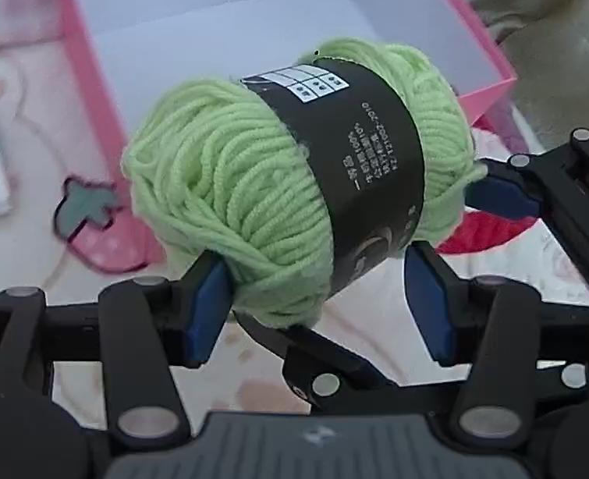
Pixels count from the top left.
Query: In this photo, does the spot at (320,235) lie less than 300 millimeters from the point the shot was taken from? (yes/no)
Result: yes
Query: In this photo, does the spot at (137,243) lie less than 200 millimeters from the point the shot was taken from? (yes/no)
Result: no
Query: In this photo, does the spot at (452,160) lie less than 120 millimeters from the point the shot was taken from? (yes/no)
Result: no
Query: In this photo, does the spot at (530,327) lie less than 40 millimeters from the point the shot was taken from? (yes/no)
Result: no
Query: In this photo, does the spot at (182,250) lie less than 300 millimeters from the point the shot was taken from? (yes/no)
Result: yes
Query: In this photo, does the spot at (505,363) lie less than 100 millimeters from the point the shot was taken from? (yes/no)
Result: yes
